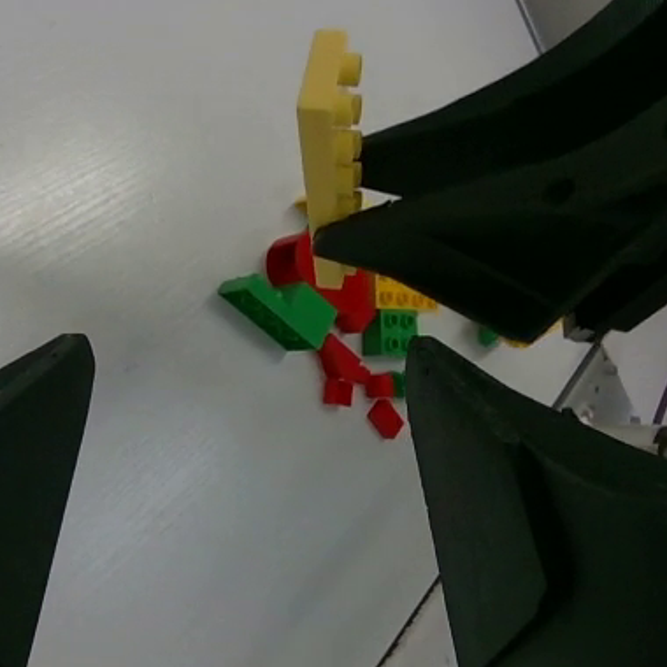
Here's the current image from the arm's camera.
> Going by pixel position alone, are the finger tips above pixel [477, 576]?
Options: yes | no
yes
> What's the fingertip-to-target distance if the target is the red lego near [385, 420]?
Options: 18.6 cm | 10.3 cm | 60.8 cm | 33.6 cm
33.6 cm
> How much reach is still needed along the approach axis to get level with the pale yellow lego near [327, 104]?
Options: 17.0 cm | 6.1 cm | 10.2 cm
6.1 cm
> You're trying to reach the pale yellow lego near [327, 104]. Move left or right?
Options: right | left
right
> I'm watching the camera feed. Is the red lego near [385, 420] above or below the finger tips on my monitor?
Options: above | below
below
